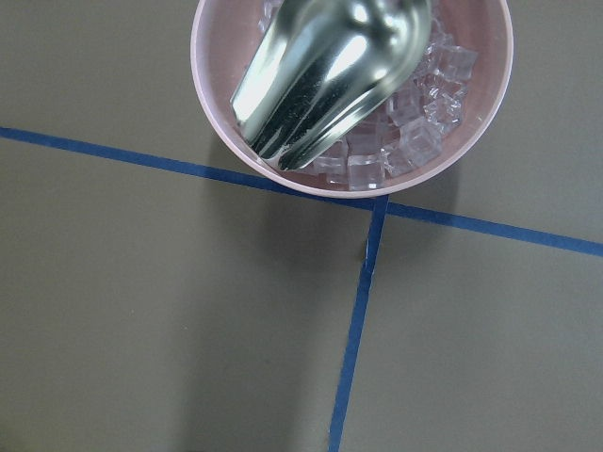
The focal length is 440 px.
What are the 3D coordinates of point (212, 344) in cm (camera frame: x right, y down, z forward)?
(-7.2, 9.6, 34.8)

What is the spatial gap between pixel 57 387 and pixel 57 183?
0.169m

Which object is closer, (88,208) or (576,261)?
(576,261)

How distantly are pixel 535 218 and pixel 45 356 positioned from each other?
41.0 cm

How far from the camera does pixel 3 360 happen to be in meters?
0.356

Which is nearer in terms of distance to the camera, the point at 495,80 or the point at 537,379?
the point at 495,80

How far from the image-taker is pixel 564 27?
14.30 inches

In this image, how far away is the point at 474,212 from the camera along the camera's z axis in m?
0.348

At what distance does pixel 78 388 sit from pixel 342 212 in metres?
0.256

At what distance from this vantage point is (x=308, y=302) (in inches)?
13.67

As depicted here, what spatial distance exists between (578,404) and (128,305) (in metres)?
0.357

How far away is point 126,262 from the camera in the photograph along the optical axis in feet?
1.183

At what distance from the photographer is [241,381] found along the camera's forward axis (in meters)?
0.343

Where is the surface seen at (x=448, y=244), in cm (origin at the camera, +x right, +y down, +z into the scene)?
(11.6, 1.6, 34.6)

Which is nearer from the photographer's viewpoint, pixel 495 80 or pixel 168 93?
pixel 495 80

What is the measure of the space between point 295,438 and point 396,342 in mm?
107

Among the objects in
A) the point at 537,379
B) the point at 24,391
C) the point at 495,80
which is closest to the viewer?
the point at 495,80

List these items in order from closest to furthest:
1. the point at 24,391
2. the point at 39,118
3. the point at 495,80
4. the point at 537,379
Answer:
1. the point at 495,80
2. the point at 537,379
3. the point at 24,391
4. the point at 39,118

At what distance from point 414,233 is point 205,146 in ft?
0.615

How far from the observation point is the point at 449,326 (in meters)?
0.338

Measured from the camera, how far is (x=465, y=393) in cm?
33.1

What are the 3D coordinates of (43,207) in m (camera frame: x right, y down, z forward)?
(-0.221, -0.014, 0.371)

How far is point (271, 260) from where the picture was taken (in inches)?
13.91
